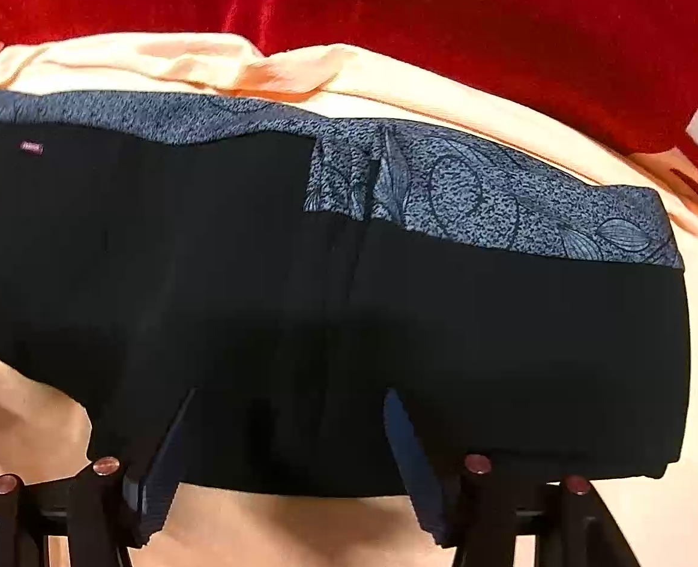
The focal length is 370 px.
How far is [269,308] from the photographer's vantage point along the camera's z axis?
0.161 meters

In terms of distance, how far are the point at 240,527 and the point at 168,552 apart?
0.146 feet

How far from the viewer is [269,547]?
140 millimetres

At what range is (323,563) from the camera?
0.460 feet

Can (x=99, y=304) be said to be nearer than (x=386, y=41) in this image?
Yes

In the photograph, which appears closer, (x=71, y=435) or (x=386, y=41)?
(x=71, y=435)

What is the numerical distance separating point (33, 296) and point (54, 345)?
0.033 meters

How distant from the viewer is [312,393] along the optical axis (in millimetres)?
153

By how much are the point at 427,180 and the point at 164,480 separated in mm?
153

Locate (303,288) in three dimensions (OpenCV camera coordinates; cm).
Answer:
(-2.0, 0.2, 16.3)

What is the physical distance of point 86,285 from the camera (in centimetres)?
15.8

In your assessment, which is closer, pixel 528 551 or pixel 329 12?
pixel 528 551

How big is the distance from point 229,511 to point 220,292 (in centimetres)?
10.5

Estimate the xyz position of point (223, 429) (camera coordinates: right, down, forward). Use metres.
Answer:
(-0.053, 0.064, 0.146)

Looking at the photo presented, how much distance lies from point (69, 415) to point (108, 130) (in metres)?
0.178

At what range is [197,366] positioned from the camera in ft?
0.496

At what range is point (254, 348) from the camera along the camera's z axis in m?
0.156

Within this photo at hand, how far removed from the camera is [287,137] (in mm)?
184

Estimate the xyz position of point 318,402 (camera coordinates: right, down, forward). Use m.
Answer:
(-0.012, 0.051, 0.152)

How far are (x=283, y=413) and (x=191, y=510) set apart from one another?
7.0 cm

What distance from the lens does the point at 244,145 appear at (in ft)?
0.617
